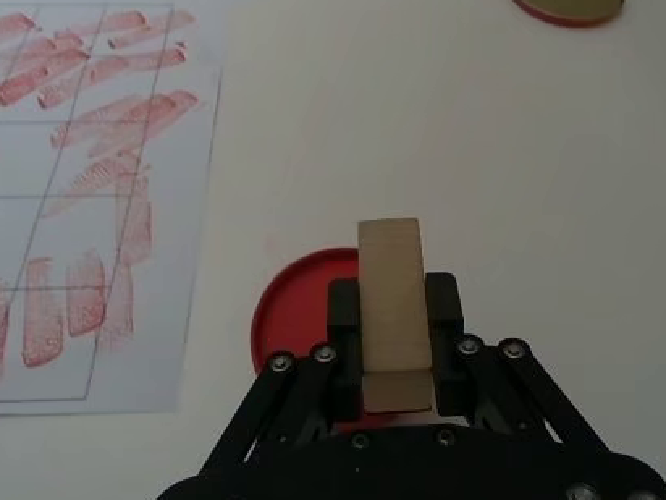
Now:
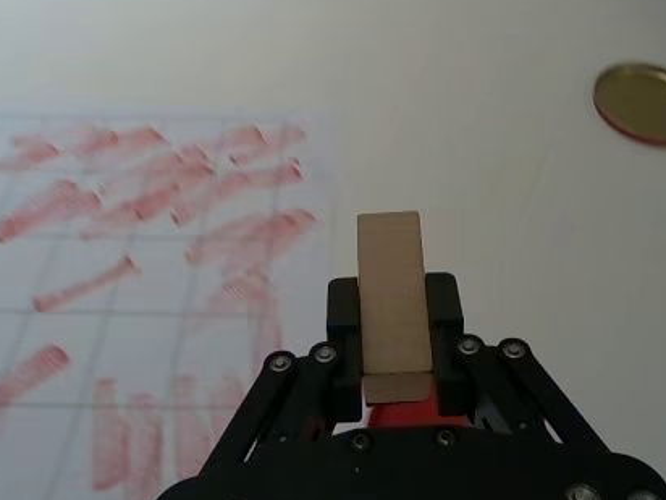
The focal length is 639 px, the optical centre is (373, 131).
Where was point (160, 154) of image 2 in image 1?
[30, 40]
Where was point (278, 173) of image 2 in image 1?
[161, 57]
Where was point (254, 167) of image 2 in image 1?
[134, 51]
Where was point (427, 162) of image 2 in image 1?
[324, 44]
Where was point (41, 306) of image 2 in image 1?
out of view
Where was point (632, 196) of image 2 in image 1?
[541, 74]
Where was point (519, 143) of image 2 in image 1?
[424, 25]
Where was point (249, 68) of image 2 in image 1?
out of view
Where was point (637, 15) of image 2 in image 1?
out of view
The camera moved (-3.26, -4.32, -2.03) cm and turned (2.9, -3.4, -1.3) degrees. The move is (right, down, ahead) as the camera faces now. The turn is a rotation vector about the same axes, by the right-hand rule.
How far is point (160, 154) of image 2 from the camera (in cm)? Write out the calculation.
Same point in image 1: (30, 40)
Lens distortion: small
With the camera's turn undone = (30, 40) rotated by (-2.9, 3.4, 1.3) degrees = (81, 68)
Shift in y = 68 - 154 = -86 px
Pixels from centre = 68 - 131 = -63 px
Depth = (focal length · move down - pixels from centre · move ahead) / shift = (639 · (-4.32) - (-63) · (-2.03)) / (-86) = (-2760.48 - 127.89) / (-86) = -2888.37 / (-86) = 33.6 cm
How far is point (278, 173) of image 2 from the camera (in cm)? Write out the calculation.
Same point in image 1: (161, 57)
Lens distortion: small
With the camera's turn undone = (161, 57) rotated by (-2.9, 3.4, 1.3) degrees = (205, 86)
Shift in y = 86 - 173 = -87 px
Pixels from centre = 86 - 131 = -45 px
Depth = (focal length · move down - pixels from centre · move ahead) / shift = (639 · (-4.32) - (-45) · (-2.03)) / (-87) = (-2760.48 - 91.35) / (-87) = -2851.83 / (-87) = 32.8 cm
